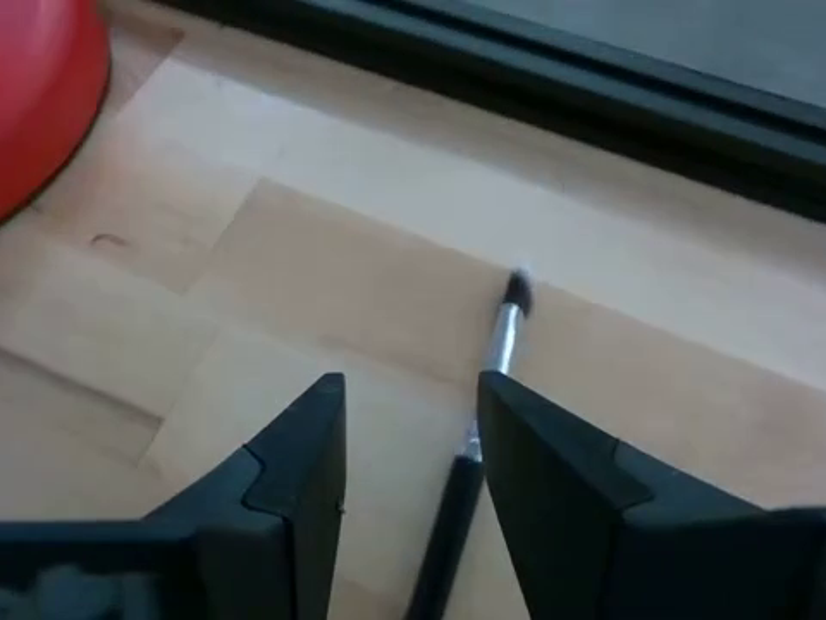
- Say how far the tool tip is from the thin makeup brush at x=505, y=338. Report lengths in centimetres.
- 4.5 centimetres
